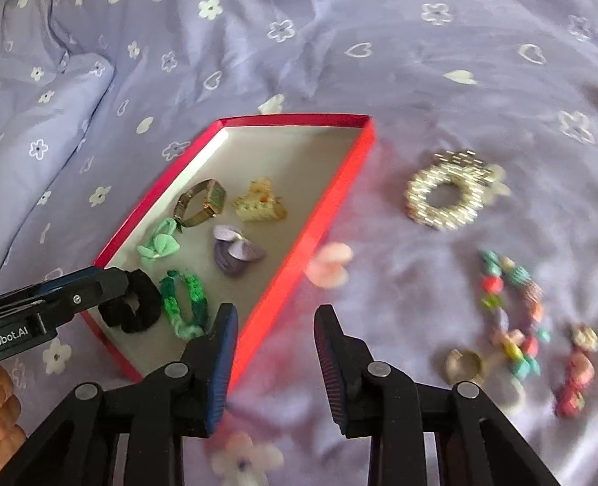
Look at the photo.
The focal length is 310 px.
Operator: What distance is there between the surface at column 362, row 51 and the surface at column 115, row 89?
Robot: ~22.2 inches.
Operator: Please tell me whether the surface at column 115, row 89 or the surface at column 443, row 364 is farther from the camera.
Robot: The surface at column 115, row 89.
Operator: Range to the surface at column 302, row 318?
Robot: ~7.7 inches.
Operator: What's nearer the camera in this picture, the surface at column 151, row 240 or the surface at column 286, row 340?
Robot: The surface at column 286, row 340.
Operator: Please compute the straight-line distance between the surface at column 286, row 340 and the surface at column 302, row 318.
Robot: ~0.7 inches.
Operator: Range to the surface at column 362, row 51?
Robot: ~13.5 inches.
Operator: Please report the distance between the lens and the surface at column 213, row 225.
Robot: ~11.1 inches.
